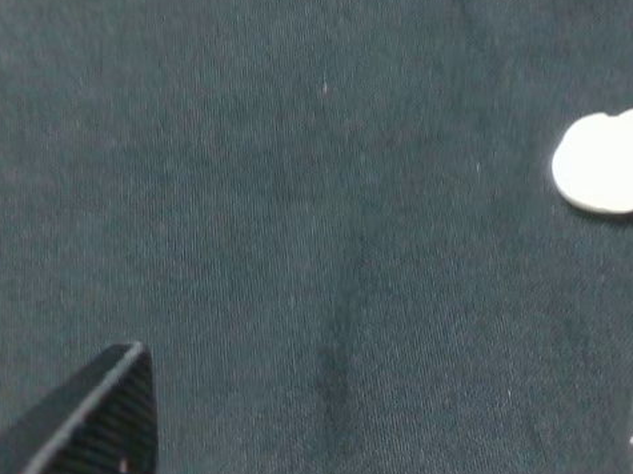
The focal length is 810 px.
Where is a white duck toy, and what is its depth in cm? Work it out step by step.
Position in the image: (608, 161)
Opposite edges: (591, 210), (629, 109)
Size in pixels = sqrt((629 - 591)^2 + (210 - 109)^2) = 108 px
Real size ≈ 4.7 cm
Depth = focal length * real size / size in pixels = 810 * 4.7 / 108 = 35.2 cm
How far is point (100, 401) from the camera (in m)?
0.102
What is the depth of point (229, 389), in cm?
33.3
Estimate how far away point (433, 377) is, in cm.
33.6
